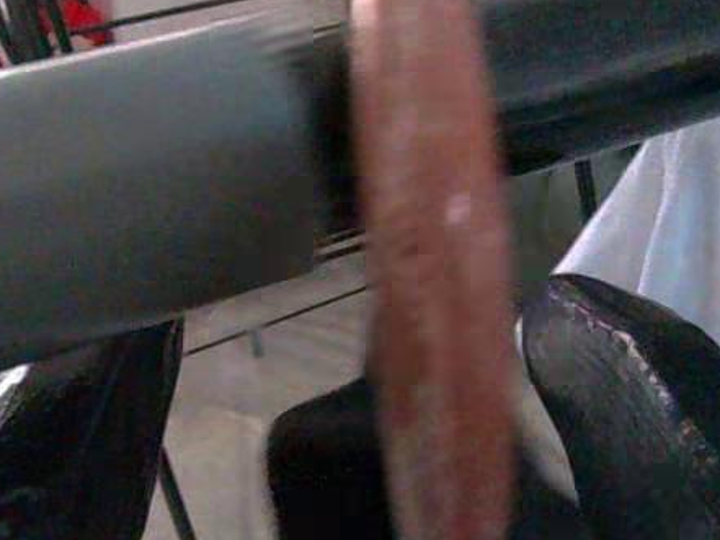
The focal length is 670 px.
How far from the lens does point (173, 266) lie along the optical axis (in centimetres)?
6.2

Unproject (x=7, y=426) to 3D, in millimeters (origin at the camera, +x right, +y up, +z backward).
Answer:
(-35, -15, -63)

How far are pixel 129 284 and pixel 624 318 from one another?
55 millimetres

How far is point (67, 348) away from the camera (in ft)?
0.210

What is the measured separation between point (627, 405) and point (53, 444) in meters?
0.059

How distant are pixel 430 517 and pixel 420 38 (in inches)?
1.95

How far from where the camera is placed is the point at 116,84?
60 millimetres

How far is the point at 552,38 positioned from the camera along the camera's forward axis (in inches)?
3.32

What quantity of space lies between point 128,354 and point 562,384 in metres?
0.054

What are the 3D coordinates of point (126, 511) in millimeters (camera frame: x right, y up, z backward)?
(-26, -27, -73)

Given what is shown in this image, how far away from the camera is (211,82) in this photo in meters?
0.062

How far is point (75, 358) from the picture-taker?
2.72 inches

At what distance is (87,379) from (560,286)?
62 mm

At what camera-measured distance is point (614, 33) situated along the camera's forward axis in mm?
89

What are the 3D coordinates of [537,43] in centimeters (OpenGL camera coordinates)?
(2.2, 2.8, -8.3)

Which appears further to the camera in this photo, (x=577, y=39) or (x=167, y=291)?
(x=577, y=39)

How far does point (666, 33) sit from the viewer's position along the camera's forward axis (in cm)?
9.2

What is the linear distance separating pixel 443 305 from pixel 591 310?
0.027 meters

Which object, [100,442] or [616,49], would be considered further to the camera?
[616,49]

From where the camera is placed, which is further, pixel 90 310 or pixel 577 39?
pixel 577 39

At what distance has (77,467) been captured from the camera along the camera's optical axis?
6.2 cm
